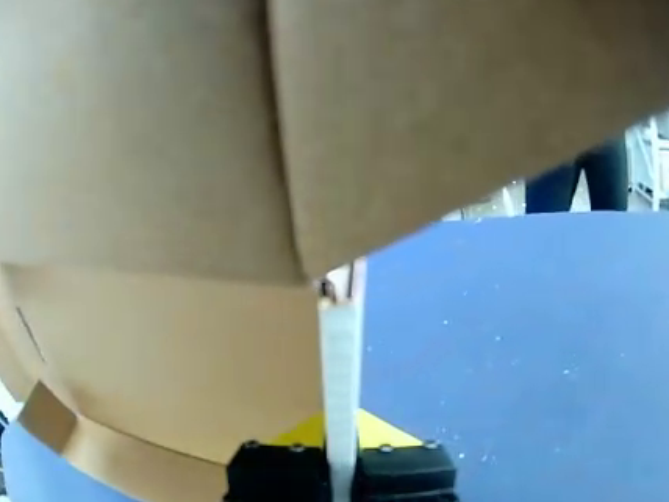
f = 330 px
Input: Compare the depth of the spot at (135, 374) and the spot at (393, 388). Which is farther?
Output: spot at (393, 388)
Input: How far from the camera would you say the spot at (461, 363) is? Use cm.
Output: 24.0
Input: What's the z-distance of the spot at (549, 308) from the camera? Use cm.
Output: 25.7
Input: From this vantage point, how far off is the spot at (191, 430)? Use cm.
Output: 13.2
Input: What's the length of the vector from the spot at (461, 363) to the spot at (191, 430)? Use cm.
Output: 20.5
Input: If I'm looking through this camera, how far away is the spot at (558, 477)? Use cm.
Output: 12.0
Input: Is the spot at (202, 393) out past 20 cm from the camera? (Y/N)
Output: N.
